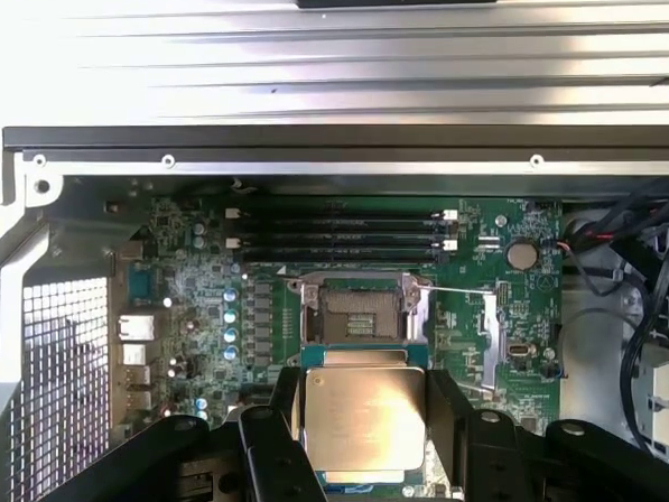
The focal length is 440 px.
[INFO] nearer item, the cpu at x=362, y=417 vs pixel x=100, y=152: the cpu at x=362, y=417
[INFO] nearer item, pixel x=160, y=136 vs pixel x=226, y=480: pixel x=226, y=480
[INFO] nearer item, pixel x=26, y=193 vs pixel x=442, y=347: pixel x=26, y=193
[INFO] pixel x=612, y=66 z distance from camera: 33.3 cm
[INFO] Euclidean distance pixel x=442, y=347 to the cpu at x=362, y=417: 18.8 cm
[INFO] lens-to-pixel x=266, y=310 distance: 31.2 cm
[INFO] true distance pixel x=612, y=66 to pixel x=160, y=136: 33.6 cm
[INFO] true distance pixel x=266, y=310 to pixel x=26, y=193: 17.5 cm
